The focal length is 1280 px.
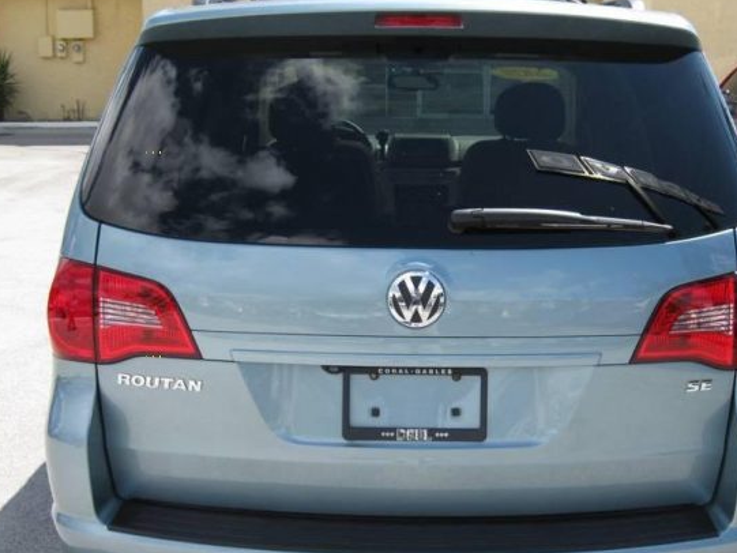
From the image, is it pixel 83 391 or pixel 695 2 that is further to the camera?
pixel 695 2

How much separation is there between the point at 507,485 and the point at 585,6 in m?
1.29

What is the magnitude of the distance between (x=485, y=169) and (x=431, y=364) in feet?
1.78

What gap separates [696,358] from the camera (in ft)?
10.4

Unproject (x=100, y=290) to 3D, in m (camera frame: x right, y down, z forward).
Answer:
(-0.68, 0.04, 3.25)

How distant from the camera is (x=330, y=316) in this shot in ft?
10.1

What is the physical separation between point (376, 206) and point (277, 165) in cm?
28

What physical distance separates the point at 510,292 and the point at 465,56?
65 centimetres

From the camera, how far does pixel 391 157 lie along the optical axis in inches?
165

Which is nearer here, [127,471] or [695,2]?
[127,471]

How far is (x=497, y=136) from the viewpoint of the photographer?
3763 millimetres

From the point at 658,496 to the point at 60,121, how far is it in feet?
96.7

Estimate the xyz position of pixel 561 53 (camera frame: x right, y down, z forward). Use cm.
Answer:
(50, -58, 331)

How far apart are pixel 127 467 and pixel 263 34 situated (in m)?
1.16

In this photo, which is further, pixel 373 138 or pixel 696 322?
pixel 373 138

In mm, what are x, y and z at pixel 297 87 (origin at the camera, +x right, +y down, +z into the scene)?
(-183, -487, 3309)

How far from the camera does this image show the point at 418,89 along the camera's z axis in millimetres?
3596

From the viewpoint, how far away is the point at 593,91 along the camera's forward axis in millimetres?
3351

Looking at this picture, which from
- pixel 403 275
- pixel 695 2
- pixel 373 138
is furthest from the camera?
pixel 695 2

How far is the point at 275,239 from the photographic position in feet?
10.4

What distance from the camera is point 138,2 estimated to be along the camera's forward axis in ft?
102

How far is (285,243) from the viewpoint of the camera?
315 cm

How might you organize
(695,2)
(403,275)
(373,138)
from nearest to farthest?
1. (403,275)
2. (373,138)
3. (695,2)
